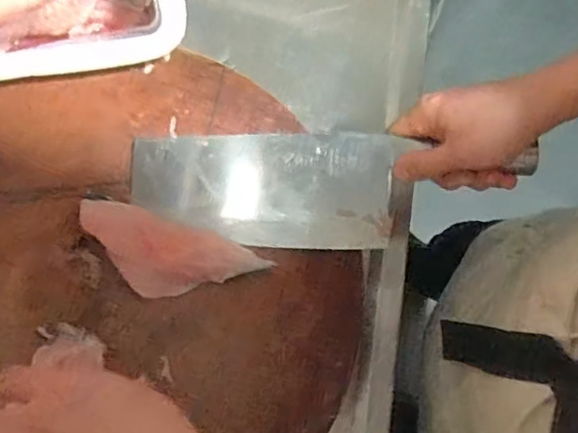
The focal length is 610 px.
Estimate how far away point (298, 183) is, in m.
0.474
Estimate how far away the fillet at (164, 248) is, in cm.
46.5
